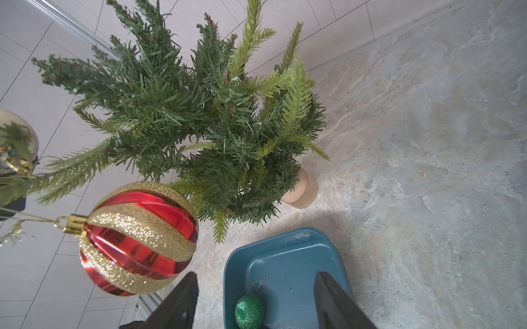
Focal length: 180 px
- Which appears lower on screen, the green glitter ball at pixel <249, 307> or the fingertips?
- The green glitter ball at pixel <249, 307>.
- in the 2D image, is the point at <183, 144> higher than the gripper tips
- Yes.
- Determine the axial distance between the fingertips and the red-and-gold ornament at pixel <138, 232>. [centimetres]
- Around 3.7 cm.
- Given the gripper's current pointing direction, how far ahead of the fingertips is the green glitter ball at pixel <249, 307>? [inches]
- Around 5.9 in.
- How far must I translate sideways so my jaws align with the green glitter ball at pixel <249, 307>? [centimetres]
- Left: 1.2 cm.
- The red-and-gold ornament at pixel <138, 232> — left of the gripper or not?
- Yes.
